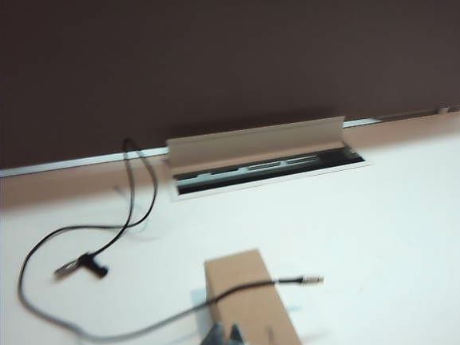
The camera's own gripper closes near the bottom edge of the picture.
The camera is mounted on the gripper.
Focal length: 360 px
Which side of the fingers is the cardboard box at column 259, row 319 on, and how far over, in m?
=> right by 0.005 metres
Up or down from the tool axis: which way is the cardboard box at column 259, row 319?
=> down
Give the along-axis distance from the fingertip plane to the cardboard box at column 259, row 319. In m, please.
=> 0.187 metres
